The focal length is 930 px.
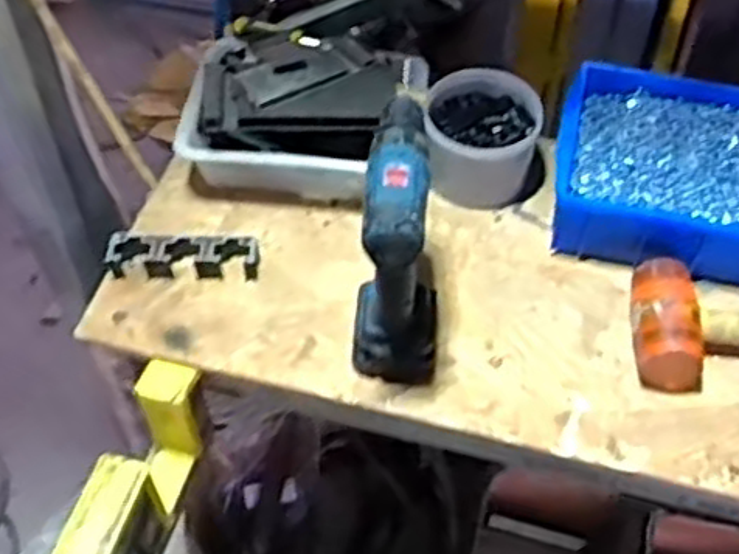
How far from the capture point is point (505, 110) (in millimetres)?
935

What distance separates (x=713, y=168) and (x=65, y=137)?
2.172ft

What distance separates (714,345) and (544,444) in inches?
7.11

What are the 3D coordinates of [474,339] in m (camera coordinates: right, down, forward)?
(0.096, 0.057, 0.845)

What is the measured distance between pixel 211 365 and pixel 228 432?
488 mm

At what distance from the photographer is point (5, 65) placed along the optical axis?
2.832 ft

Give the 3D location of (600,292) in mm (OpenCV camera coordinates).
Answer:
(223, 15, 882)

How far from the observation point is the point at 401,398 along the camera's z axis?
32.04 inches

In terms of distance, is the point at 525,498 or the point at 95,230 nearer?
the point at 95,230

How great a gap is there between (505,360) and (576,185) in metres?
0.180

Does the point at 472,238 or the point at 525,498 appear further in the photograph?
the point at 525,498

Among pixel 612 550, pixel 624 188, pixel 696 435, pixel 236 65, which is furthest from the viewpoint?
pixel 612 550

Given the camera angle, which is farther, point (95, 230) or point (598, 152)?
point (95, 230)

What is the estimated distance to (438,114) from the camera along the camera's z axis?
0.923 metres

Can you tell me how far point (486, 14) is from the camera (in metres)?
0.960

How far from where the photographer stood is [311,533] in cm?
131.2

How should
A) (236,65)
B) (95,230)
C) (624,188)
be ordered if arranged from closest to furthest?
(624,188) → (236,65) → (95,230)

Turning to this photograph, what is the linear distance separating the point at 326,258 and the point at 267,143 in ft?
0.431

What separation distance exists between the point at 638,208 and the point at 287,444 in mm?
694

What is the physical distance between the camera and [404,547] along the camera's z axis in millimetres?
1312

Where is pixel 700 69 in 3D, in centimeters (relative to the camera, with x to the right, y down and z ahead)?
(40.2, -25.3, 110.1)

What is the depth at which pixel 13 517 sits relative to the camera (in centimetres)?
174.2

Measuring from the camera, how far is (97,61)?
7.989 feet
